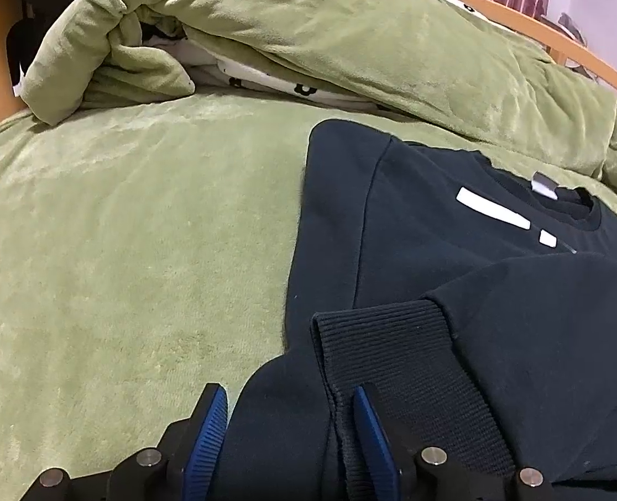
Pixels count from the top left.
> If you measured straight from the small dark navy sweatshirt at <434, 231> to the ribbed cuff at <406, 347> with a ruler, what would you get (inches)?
I'd say 3.4 inches.
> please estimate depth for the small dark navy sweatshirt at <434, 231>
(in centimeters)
Close to 18.4 centimeters.
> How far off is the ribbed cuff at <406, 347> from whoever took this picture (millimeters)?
I'd say 121 millimeters.
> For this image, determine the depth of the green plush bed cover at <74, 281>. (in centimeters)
Roughly 16.1 centimeters from the viewpoint.
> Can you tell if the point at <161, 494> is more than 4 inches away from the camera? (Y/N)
N
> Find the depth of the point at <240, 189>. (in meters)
Depth: 0.237 meters.
